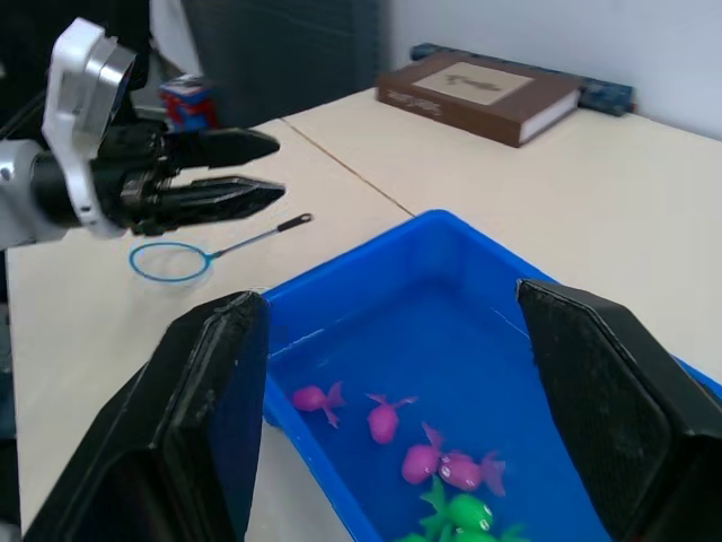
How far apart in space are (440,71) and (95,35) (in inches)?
25.34

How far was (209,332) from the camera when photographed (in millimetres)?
72

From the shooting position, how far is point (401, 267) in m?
0.374

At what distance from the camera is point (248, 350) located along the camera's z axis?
78 millimetres

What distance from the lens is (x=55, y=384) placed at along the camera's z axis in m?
0.368

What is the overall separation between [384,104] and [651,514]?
774mm

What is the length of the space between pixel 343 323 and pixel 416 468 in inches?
5.17

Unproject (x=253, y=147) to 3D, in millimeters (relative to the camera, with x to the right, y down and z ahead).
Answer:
(-77, -87, 325)

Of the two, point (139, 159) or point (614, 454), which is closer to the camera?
point (614, 454)

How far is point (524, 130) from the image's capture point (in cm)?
62.0

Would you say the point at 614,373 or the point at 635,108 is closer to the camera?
the point at 614,373

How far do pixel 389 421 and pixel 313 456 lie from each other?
7.8 cm

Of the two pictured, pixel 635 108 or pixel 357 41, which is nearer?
pixel 635 108

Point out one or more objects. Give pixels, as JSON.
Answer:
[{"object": "net", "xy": [170, 262]}]

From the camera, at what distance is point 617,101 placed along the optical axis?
2.202ft

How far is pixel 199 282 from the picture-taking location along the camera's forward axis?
1.461 feet

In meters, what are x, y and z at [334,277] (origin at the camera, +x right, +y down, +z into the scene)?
(-0.019, 0.008, 0.336)

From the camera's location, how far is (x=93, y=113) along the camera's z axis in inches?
9.44
